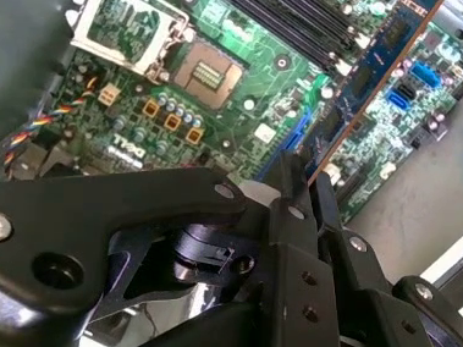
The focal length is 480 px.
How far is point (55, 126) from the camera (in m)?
0.37
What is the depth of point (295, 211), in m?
0.12
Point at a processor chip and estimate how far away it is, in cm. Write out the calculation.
Location: (209, 75)
Endpoints: (183, 60), (232, 90)
Size in pixels = √((232 − 183)² + (90 − 60)²) = 57 px
Actual size ≈ 4.0 cm
Depth = focal length × actual size / size in pixels = 480 × 4.0 / 57 = 33.7 cm
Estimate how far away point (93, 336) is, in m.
0.27
